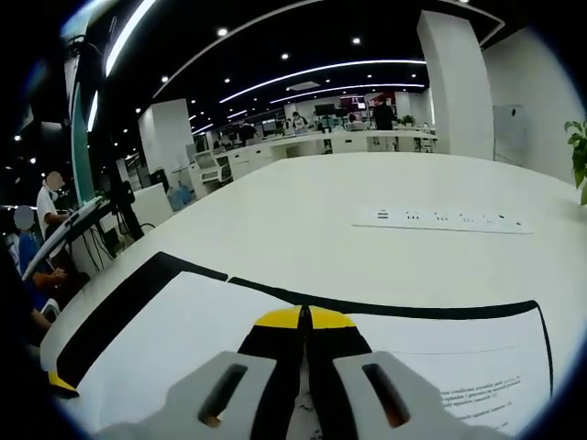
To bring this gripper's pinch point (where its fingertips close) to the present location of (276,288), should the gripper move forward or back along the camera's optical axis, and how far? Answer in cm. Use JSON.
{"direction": "forward", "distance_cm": 3.6}

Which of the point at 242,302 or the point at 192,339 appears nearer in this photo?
the point at 192,339

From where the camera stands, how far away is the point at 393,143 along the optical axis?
386.6 cm

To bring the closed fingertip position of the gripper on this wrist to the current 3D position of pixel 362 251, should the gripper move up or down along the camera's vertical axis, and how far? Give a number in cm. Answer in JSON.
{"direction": "up", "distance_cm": 3.5}

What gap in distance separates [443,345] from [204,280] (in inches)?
8.32

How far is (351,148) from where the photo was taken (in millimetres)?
1911

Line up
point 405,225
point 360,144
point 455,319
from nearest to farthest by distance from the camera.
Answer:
point 455,319
point 405,225
point 360,144

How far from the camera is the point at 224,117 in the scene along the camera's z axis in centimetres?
494.7

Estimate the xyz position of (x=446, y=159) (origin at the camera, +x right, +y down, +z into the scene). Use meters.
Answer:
(0.502, -0.225, 0.504)

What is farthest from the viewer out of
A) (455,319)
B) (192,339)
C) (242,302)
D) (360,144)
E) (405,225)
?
(360,144)

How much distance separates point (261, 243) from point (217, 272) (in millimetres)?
66

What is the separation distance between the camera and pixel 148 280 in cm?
19.1

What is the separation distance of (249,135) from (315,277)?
16.203 ft

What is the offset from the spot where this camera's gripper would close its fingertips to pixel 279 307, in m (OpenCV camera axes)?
(-0.020, 0.000, 0.008)

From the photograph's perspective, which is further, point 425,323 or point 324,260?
point 324,260

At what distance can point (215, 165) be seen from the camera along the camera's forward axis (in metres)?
2.721

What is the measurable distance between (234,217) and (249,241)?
103mm

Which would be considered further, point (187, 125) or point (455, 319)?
point (187, 125)

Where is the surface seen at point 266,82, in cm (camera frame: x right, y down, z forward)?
(-92.9, -381.0, 411.8)

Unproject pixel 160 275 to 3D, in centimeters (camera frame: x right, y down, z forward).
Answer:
(-18.7, 6.7, 20.0)

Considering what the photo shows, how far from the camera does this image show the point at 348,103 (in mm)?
3992

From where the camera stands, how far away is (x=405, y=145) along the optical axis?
3.797 metres

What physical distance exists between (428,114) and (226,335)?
23.252 feet

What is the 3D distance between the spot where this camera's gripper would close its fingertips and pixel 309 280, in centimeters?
4.1

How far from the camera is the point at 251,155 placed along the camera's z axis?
7.755 ft

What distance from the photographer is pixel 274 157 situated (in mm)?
2352

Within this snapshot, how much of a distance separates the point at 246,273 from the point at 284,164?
615 mm
